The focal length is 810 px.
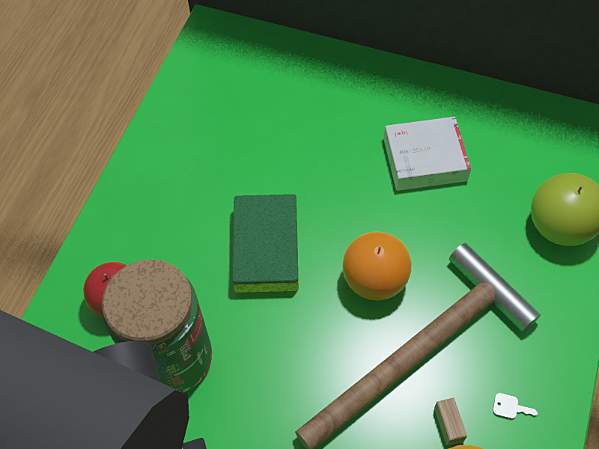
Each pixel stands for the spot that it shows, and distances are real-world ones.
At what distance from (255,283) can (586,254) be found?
370 mm

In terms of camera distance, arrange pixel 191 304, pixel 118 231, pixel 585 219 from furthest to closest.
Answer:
pixel 118 231 → pixel 585 219 → pixel 191 304

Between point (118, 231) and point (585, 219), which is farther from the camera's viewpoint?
point (118, 231)

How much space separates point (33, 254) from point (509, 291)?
1.257 metres

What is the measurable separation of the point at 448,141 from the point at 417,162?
0.048 m

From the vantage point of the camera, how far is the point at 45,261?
5.892 feet

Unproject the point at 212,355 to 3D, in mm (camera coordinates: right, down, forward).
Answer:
(-91, 137, 847)

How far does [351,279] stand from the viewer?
2.757ft

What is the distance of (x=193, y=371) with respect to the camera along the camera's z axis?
794 millimetres

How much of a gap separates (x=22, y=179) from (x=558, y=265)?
1.390m

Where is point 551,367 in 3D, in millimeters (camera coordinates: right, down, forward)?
(261, 148, 836)

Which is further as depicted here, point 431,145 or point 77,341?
point 431,145

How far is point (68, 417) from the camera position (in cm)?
32.4

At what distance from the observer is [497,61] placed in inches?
39.34

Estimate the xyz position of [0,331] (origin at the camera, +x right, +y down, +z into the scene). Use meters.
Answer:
(-0.132, 0.047, 0.356)

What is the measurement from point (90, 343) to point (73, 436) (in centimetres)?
55.3

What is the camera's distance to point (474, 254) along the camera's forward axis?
2.864ft

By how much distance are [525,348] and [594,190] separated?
183mm

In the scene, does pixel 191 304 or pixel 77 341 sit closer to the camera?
pixel 191 304

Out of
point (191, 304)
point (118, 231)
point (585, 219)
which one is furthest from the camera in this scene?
point (118, 231)

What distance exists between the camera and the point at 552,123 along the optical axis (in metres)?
0.990

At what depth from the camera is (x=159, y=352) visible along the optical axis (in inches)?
28.23

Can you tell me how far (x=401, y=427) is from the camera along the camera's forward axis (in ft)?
2.646
